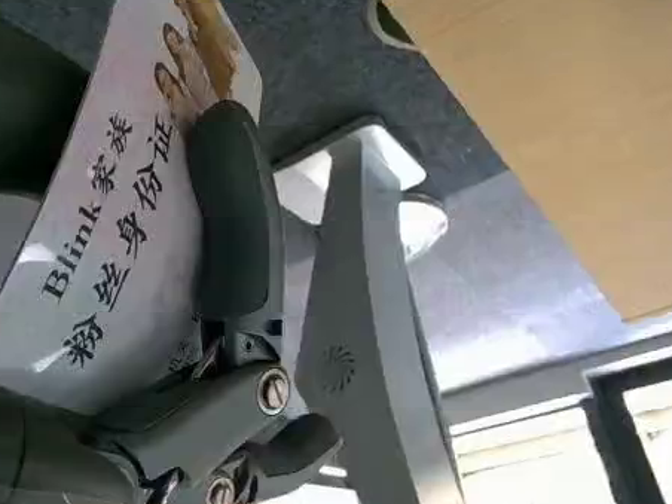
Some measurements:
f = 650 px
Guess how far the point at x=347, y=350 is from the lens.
126.2 cm.

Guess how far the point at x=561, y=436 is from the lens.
337.6 cm.

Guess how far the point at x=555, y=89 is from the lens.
28.5 cm.

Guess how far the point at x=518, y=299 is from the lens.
237.6 cm.

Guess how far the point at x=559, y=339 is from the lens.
283.4 cm.

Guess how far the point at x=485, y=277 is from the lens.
216.5 cm.

